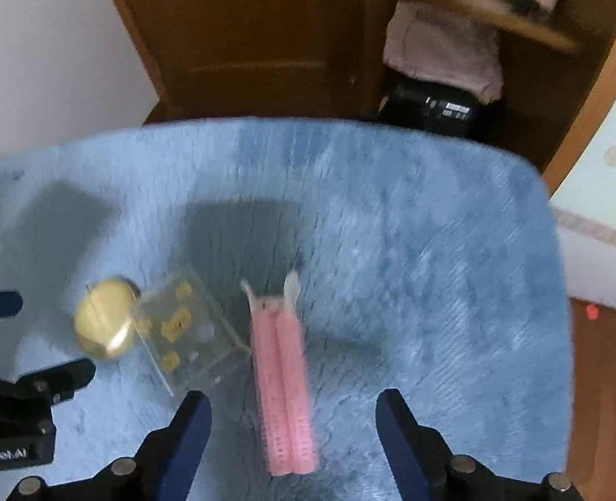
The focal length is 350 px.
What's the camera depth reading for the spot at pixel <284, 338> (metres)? The depth is 0.168 metres.
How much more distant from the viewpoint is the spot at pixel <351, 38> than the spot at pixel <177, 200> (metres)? 0.735 metres more distance.
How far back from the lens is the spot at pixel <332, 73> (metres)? 1.123 metres from the camera.
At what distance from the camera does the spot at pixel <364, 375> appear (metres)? Around 0.175 metres.
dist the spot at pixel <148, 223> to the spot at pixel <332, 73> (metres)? I'd say 1.099 metres.
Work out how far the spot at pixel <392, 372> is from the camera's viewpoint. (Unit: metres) Roughly 0.174 metres from the viewpoint.
